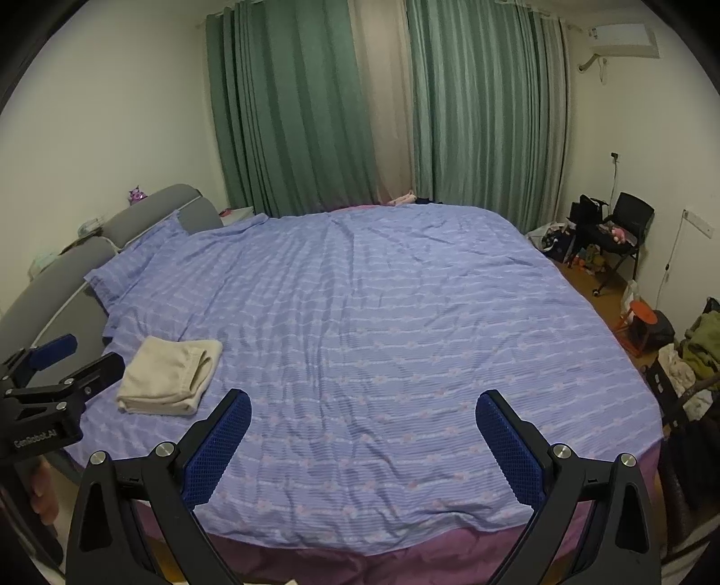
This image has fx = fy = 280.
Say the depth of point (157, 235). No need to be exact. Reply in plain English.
Point (157, 235) sits about 1.1 metres away.
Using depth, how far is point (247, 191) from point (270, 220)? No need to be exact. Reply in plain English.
roughly 0.9 metres
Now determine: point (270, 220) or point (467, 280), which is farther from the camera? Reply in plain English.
The more distant is point (270, 220).
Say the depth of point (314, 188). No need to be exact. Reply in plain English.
2.3 metres, roughly.
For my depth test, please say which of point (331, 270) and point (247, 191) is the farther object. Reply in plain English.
Farther: point (247, 191)
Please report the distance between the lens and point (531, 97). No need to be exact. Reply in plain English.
Point (531, 97) sits about 1.6 metres away.
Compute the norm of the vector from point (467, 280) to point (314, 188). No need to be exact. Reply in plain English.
Roughly 1.8 metres.
